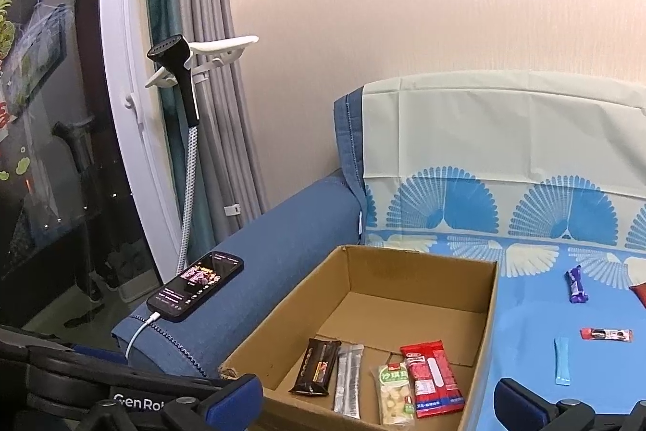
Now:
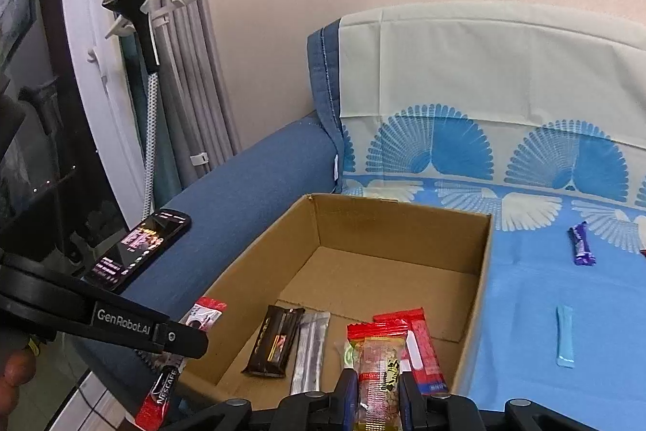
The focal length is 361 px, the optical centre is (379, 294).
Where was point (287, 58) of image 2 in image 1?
[312, 120]
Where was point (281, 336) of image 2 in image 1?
[324, 363]
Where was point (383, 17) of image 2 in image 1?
[401, 86]
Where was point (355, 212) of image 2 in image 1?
[383, 262]
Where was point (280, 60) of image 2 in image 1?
[306, 121]
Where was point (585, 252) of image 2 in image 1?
[579, 291]
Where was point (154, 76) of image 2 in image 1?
[194, 129]
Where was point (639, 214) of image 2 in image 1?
[629, 255]
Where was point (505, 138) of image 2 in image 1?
[508, 195]
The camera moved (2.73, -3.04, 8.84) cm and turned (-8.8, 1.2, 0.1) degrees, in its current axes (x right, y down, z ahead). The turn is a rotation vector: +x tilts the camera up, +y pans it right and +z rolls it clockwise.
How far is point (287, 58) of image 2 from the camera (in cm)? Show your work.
In image 1: (312, 120)
Lens distortion: too large to triangulate
Depth ≈ 81.8 cm
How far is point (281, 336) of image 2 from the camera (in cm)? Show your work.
In image 1: (324, 363)
Lens distortion: small
With the camera's turn undone = (324, 363) rotated by (8.8, -1.2, -0.1) degrees = (317, 307)
Parallax in x = 317 − 281 = 36 px
Pixels from centre = 317 − 379 = -62 px
Depth = (focal length × move right − pixels from centre × move ahead) / parallax = (361 × 2.73 − (-62) × 8.84) / 36 = (985.53 − (-548.08)) / 36 = 1533.61 / 36 = 42.6 cm
